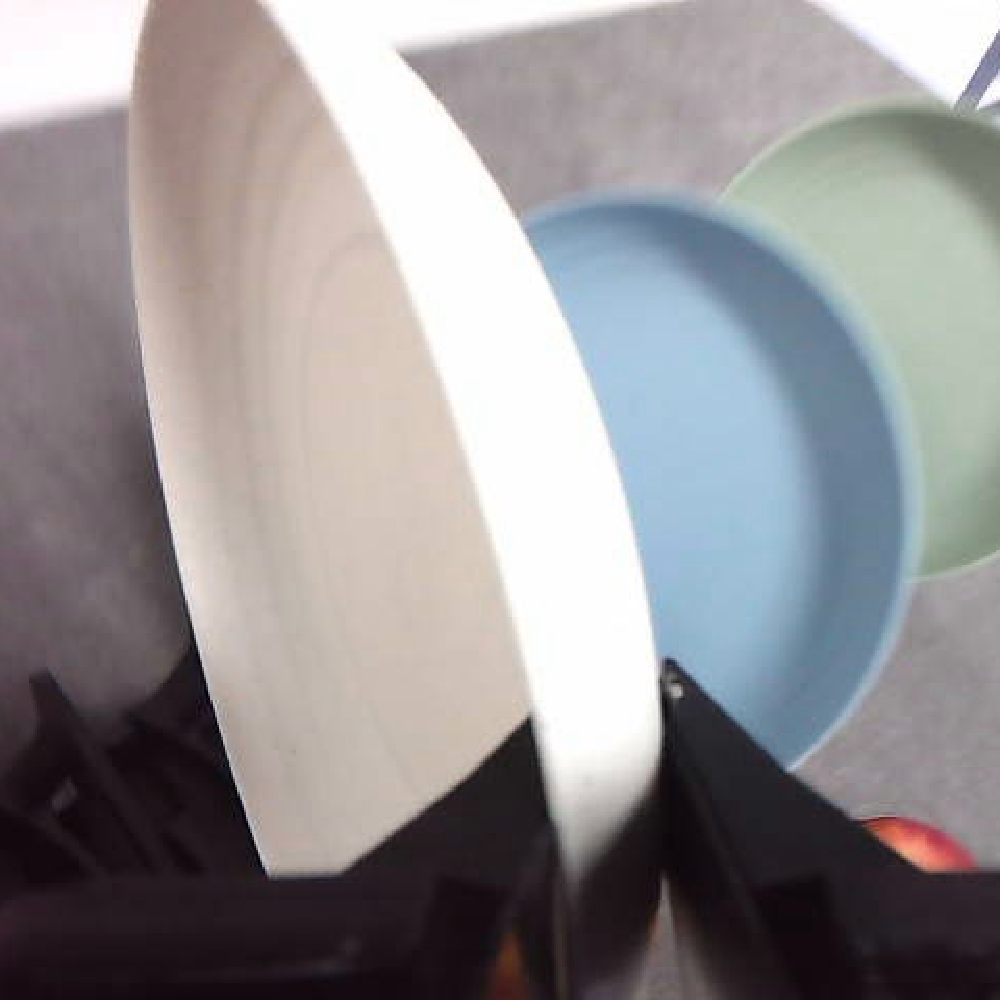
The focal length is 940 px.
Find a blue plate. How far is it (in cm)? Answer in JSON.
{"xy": [759, 480], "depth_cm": 29.4}
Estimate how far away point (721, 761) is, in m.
0.099
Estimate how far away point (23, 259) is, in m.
0.430
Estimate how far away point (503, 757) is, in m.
0.101
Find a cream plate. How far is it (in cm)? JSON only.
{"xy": [365, 503], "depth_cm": 18.9}
